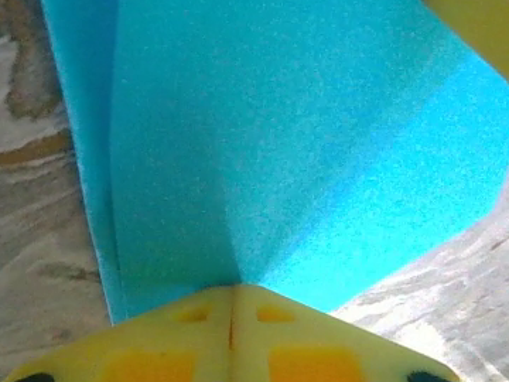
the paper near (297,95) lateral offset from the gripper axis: right by 0.4 inches
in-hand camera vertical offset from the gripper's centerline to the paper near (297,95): up by 1.6 inches
